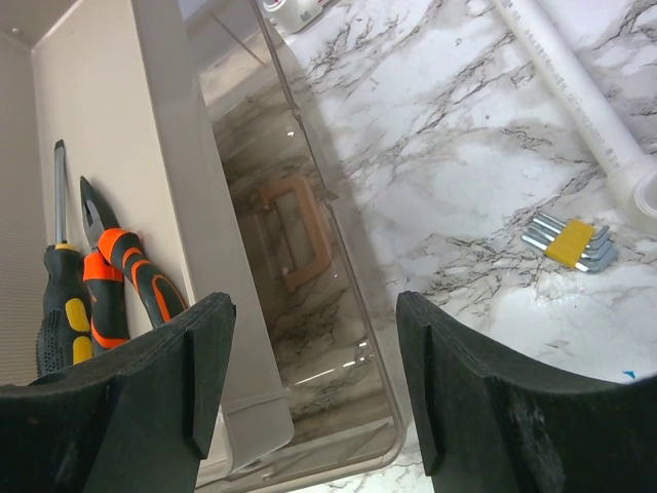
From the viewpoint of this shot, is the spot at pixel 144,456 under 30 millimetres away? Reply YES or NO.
NO

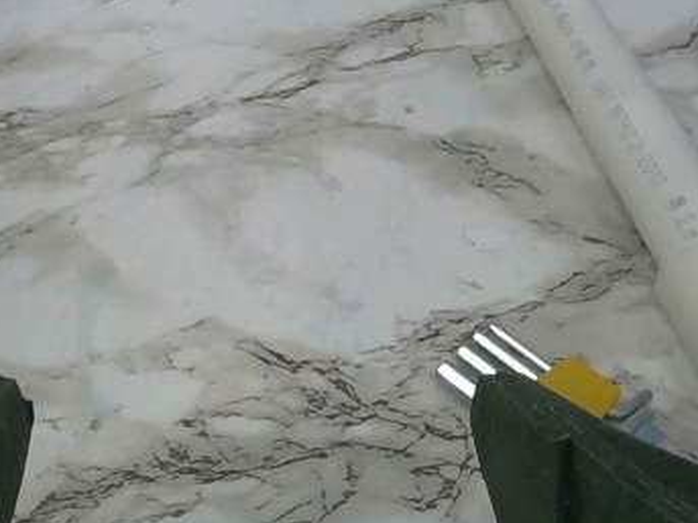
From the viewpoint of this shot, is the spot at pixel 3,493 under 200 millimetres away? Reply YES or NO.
YES

